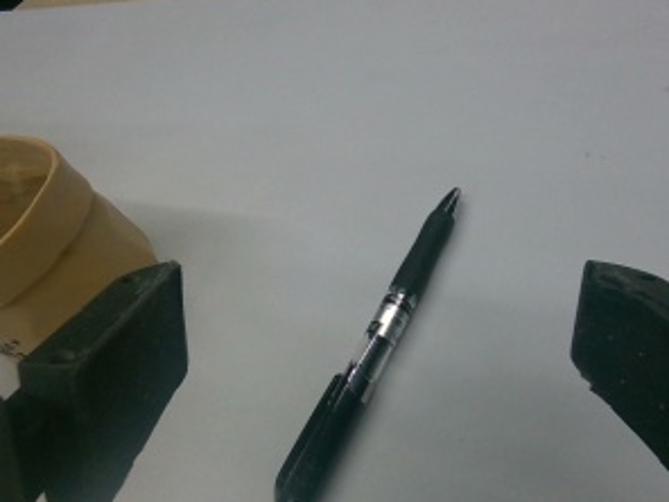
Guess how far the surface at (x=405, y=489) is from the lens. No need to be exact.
It's about 146 millimetres away.
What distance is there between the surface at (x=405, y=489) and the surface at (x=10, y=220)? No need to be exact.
The distance is about 195 millimetres.
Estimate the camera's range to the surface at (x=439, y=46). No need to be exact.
The depth is 274 millimetres.
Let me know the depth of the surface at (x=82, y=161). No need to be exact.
Somewhere near 305 millimetres.
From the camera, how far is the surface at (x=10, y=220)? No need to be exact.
Depth: 213 millimetres.
